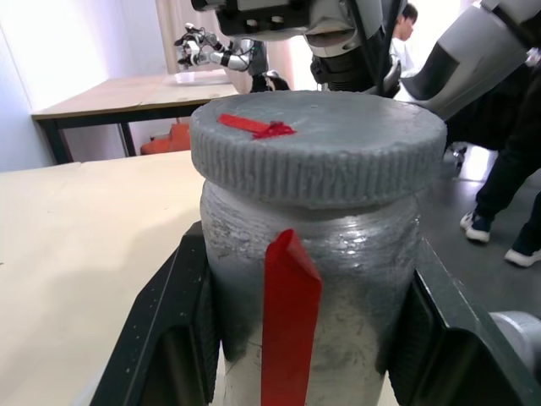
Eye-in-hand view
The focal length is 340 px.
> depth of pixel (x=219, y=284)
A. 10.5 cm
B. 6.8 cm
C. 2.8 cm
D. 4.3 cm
B
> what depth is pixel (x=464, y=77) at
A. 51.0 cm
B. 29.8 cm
B
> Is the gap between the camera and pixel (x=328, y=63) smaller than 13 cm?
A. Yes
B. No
B
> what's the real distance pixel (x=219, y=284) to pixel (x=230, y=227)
1.4 cm
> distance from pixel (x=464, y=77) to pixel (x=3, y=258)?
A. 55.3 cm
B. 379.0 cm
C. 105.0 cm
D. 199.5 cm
A
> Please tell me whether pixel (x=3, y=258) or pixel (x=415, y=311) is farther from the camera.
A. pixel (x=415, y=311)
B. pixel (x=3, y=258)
B
